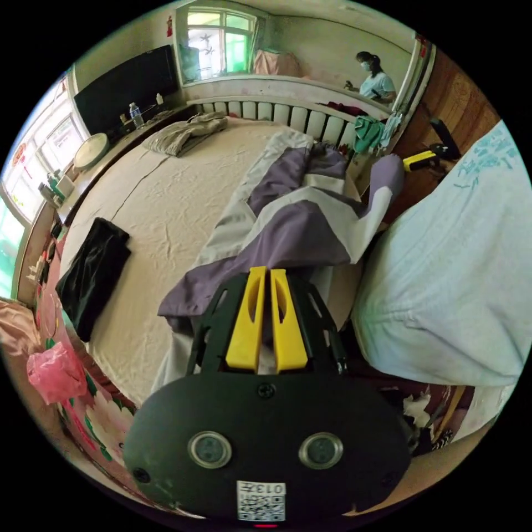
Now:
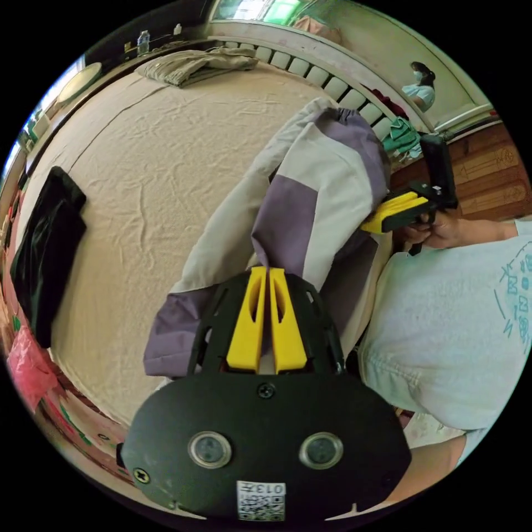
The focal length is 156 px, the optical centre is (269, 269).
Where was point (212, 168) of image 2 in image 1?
[207, 206]
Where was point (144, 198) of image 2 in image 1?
[168, 230]
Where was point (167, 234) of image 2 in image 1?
[183, 248]
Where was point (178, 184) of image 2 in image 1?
[188, 220]
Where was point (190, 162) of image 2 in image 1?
[193, 206]
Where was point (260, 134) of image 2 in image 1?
[235, 177]
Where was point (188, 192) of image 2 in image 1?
[194, 222]
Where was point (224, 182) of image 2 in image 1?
[215, 213]
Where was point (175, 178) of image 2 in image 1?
[186, 217]
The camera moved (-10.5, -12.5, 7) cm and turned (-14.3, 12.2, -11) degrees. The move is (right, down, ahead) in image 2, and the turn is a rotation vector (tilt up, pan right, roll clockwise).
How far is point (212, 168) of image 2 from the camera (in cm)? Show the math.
In image 1: (207, 206)
Lens distortion: too large to triangulate
Depth by eye ~ 22.8 cm
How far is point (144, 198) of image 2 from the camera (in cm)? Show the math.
In image 1: (168, 230)
Lens distortion: too large to triangulate
Depth by eye ~ 19.2 cm
